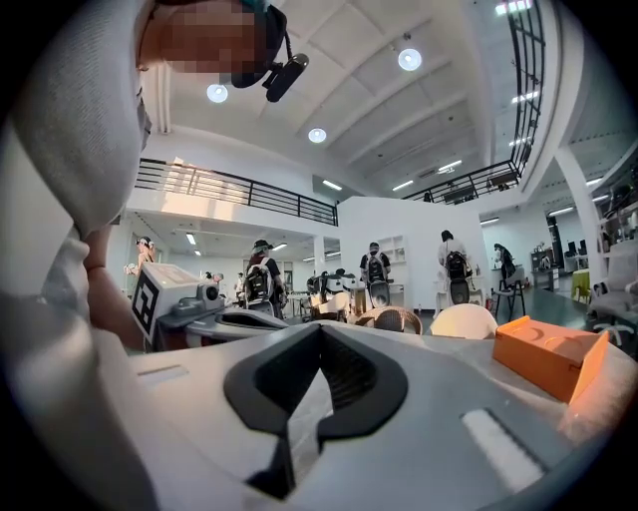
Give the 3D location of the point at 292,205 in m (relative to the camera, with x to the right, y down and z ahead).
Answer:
(-0.916, -1.402, 4.381)

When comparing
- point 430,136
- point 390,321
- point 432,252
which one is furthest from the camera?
point 430,136

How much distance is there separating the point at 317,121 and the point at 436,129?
437.0 cm

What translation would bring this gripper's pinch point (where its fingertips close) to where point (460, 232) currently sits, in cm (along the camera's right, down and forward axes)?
(277.2, -44.8, 230.3)

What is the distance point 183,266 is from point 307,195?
246.78 inches

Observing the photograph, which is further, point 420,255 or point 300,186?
point 300,186

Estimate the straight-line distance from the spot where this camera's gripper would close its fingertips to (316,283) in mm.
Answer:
3635

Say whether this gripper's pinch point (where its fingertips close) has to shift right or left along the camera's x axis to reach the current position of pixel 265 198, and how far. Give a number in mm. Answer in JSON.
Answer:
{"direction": "left", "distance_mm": 1558}

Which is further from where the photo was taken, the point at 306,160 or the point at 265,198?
the point at 306,160

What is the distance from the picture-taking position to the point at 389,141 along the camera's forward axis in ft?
15.86

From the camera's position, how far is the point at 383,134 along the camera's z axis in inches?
182.65

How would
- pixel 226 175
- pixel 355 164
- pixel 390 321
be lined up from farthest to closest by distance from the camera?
1. pixel 355 164
2. pixel 226 175
3. pixel 390 321

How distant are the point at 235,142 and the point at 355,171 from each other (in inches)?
202.71

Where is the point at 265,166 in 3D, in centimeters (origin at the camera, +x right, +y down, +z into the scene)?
(-176.0, -262.3, 410.4)

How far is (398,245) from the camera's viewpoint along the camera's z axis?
3345mm

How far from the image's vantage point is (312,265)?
847.9cm

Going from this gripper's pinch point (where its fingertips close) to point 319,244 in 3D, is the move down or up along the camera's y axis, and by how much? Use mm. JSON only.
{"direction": "up", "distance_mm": 288}

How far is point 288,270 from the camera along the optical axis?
303.14 inches

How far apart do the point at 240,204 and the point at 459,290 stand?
4612mm

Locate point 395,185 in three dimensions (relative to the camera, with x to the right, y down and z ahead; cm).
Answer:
(391.5, -360.4, 733.5)

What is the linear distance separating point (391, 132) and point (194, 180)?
251.16 inches

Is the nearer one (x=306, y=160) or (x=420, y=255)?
(x=420, y=255)

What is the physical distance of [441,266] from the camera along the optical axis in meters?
2.64

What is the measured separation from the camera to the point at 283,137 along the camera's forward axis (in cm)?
446.2

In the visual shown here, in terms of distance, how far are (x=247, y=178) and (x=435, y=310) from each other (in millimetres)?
5640

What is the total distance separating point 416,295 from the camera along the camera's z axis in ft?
9.79

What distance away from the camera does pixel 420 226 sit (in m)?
3.04
